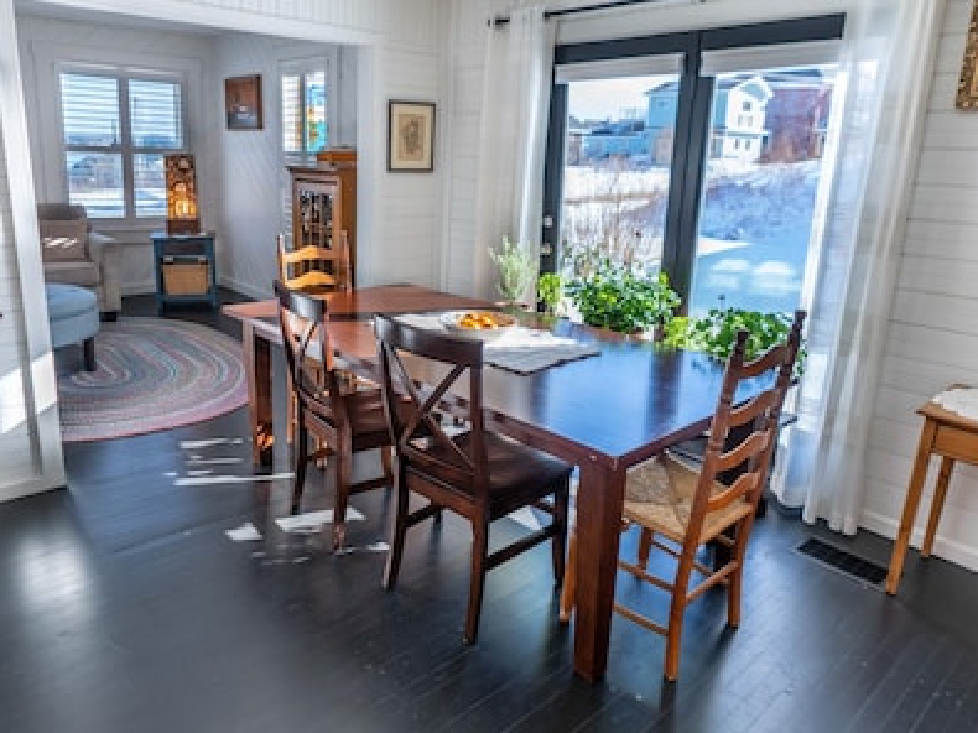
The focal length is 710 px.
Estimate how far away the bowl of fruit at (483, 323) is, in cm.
300.1
